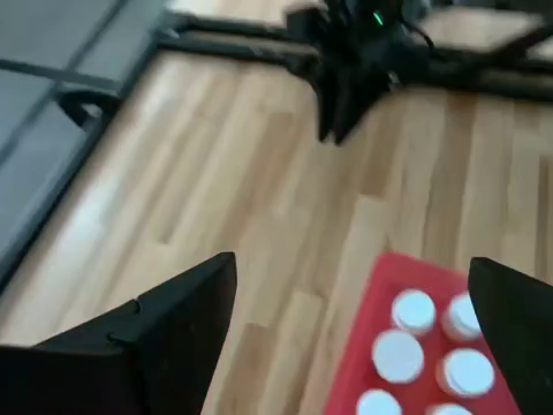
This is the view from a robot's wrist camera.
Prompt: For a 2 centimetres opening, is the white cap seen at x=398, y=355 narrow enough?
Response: nope

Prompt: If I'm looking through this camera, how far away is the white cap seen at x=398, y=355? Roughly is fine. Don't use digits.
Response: thirty-four centimetres

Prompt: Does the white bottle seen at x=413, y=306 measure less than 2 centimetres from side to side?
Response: nope

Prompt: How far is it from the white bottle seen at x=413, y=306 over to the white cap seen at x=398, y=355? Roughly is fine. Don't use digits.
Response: five centimetres

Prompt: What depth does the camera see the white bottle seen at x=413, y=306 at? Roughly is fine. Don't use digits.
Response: thirty-six centimetres

